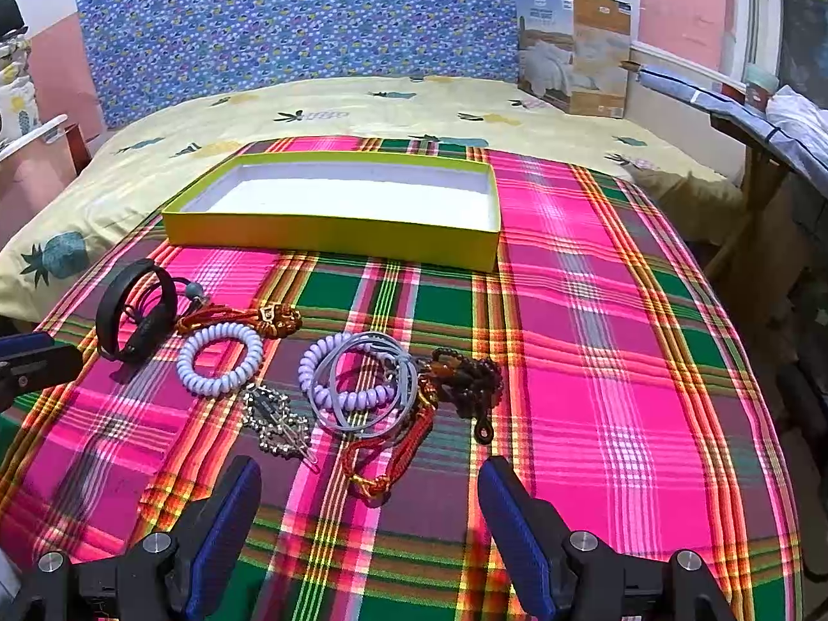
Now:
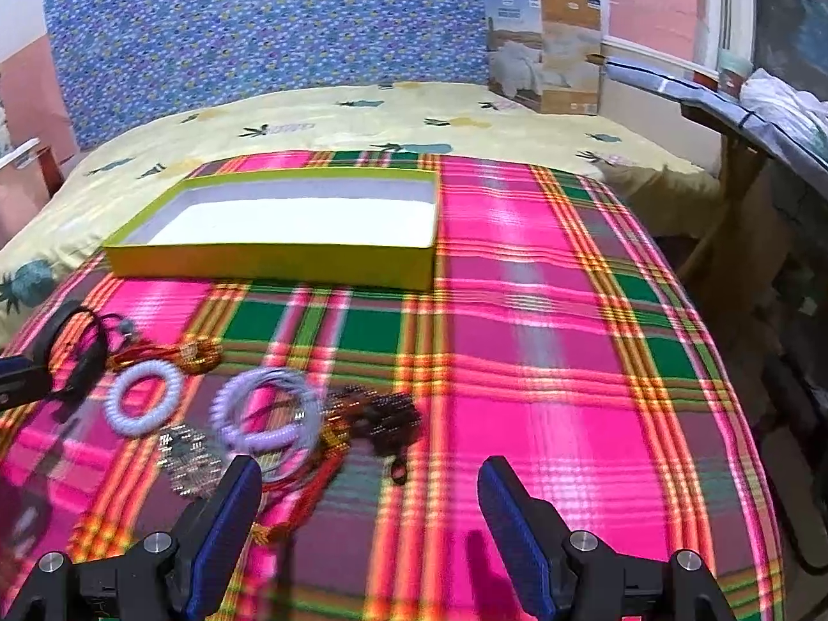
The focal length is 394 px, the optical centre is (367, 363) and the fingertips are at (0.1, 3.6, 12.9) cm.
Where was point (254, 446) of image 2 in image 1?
[346, 406]
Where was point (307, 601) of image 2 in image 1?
[405, 551]
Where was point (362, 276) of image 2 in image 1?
[430, 255]
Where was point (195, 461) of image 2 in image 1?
[284, 419]
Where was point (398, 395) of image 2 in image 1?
[483, 361]
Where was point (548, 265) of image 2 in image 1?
[594, 258]
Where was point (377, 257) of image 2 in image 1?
[448, 238]
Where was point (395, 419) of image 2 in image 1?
[482, 382]
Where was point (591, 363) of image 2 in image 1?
[638, 347]
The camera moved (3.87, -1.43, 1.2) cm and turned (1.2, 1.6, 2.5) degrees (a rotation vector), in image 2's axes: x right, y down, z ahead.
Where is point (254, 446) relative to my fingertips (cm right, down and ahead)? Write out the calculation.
Match in image 1: (346, 406)
Lens distortion: small
With the camera's turn undone = (346, 406) rotated by (-1.2, -1.6, -2.5) degrees = (337, 416)
Shift in x = 337 - 254 = 83 px
Pixels from centre = 337 - 367 = -30 px
Depth = (focal length * move right - pixels from centre * move ahead) / shift = (394 * 3.87 - (-30) * 1.2) / 83 = (1524.78 - (-36)) / 83 = 1560.78 / 83 = 18.8 cm
Right of the camera ~ -5.6 cm
Down from the camera ~ 4.2 cm
From the fingertips = (right, down, depth) - fingertips = (-5.6, 4.2, 18.8) - (0.1, 3.6, 12.9) = (-5.7, 0.6, 5.9) cm
Would the fingertips close on that exact spot? no
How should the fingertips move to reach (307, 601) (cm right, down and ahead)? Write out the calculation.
Match in image 1: (405, 551)
Lens distortion: too large to triangulate
Estimated depth ~ 13.2 cm
Right of the camera ~ -2.3 cm
Down from the camera ~ 9.3 cm
From the fingertips = (right, down, depth) - fingertips = (-2.3, 9.3, 13.2) - (0.1, 3.6, 12.9) = (-2.4, 5.7, 0.3) cm
Would the fingertips close on that exact spot? no
